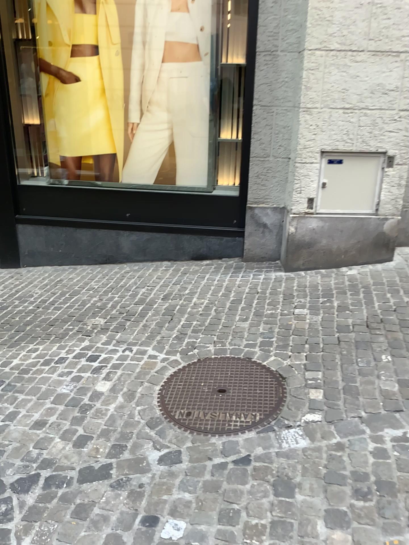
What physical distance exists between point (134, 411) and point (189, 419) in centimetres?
32

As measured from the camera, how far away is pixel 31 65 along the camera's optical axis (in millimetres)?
4371

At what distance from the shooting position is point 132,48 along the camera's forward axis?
4.23 metres

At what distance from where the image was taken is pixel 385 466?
1.96 metres

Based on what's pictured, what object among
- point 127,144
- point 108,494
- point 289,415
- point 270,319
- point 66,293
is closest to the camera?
point 108,494

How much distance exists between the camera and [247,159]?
430cm

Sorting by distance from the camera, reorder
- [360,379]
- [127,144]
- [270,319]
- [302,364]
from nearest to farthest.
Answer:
[360,379], [302,364], [270,319], [127,144]

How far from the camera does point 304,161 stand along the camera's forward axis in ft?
12.6

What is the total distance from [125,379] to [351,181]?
2527 mm

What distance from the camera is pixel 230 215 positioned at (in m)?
4.52

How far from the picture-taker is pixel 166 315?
357cm

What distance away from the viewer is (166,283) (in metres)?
4.20

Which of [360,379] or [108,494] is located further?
[360,379]

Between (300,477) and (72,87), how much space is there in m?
4.01

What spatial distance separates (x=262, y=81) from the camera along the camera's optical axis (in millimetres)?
4016

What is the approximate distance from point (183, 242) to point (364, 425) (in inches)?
112

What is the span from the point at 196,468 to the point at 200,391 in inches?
23.3

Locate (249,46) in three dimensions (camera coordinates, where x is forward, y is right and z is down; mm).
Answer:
(3979, 402, -1939)

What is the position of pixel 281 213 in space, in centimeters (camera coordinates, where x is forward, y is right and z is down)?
(430, 74, -51)

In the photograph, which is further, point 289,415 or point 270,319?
point 270,319

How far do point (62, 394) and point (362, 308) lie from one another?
6.98ft

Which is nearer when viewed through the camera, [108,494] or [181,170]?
[108,494]

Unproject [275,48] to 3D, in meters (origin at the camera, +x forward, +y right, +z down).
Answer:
(3.88, 0.61, -1.87)
